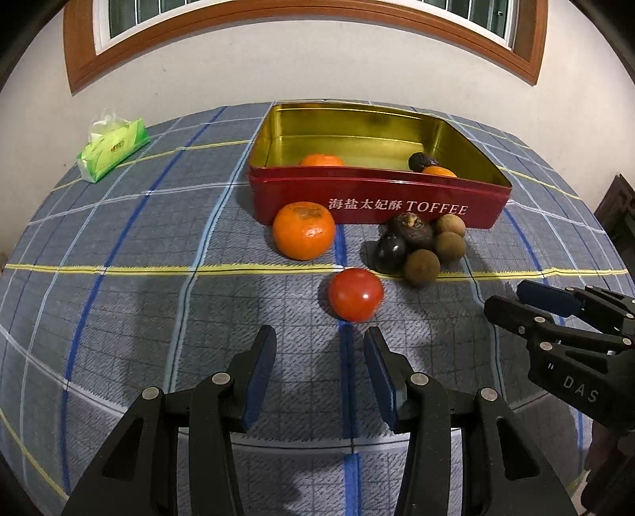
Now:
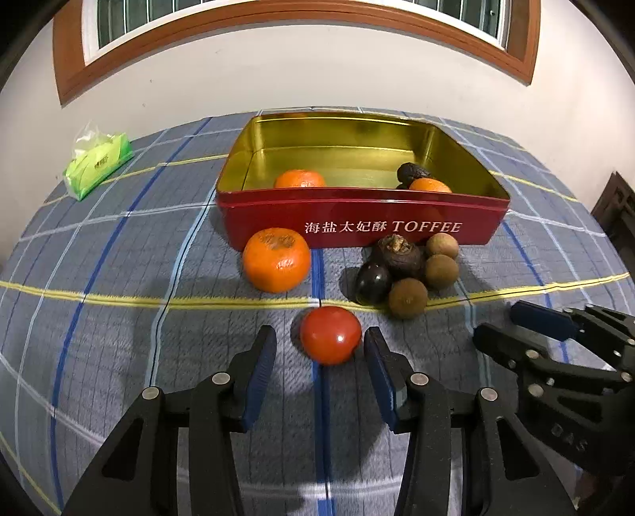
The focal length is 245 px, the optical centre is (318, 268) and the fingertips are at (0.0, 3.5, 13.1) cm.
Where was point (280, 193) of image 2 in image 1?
[307, 170]
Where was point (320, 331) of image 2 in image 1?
[347, 291]
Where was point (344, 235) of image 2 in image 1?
[364, 211]
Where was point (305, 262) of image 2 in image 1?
[331, 233]
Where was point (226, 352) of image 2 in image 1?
[256, 313]
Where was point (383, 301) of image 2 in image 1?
[399, 270]
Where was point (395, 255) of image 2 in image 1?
[410, 229]
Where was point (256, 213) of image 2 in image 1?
[285, 188]
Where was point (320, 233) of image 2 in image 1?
[342, 209]
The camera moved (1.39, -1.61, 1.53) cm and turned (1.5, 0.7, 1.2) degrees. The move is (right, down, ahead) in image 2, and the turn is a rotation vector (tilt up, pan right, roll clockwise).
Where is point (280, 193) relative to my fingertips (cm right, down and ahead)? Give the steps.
Match in image 1: (307, 170)
Lens distortion: too large to triangulate
Depth ≈ 14.0 cm
Right of the camera ≈ -2.3 cm
Down from the camera ≈ -4.5 cm
Offset = (right, down, depth) - fingertips = (-2.3, -4.5, 14.0) - (0.0, 3.5, 13.1) = (-2.3, -8.0, 0.9) cm
Between the fingers? no
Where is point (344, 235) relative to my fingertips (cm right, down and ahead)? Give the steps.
Match in image 1: (364, 211)
Lens distortion: too large to triangulate
Depth ≈ 16.9 cm
Right of the camera = (x - centre x) * depth / focal length = (344 - 318) * 16.9 / 245 = 1.8 cm
Down from the camera = (y - centre y) * depth / focal length = (235 - 268) * 16.9 / 245 = -2.3 cm
Offset = (right, down, depth) - fingertips = (1.8, -2.3, 16.9) - (0.0, 3.5, 13.1) = (1.8, -5.8, 3.8) cm
Between the fingers? no
